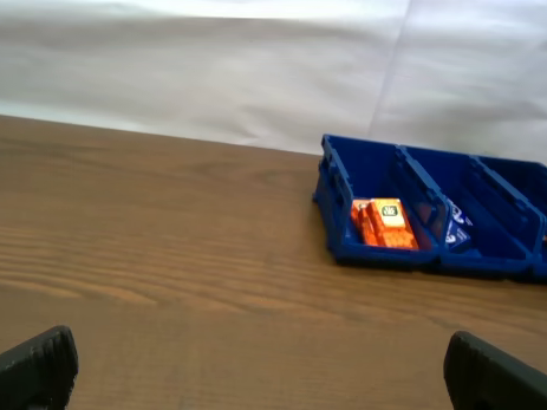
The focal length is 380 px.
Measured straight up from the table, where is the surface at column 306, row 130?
1.6 inches
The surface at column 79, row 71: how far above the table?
3.2 inches
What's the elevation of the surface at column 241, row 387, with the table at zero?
0.0 inches
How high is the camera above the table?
9.7 inches
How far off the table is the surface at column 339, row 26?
7.6 inches
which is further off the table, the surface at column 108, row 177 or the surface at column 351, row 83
the surface at column 351, row 83
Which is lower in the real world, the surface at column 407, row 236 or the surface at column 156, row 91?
the surface at column 407, row 236
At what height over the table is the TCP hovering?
6.5 inches
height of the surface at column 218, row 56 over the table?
5.1 inches
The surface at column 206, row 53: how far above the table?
5.2 inches
